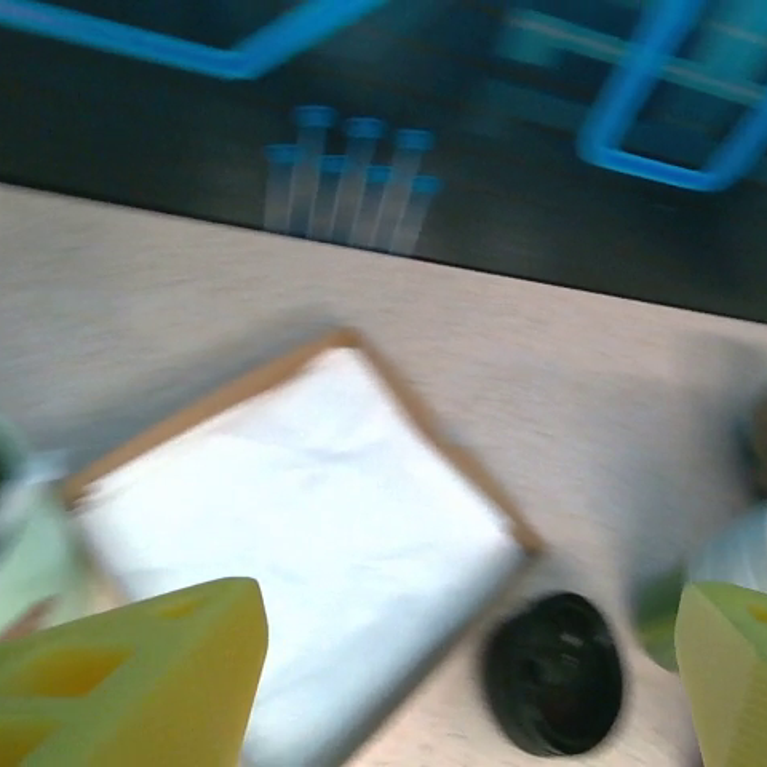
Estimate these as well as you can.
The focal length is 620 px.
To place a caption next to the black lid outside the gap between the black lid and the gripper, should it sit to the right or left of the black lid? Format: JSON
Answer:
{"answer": "right"}
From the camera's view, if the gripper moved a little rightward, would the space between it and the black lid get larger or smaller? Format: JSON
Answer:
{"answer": "smaller"}
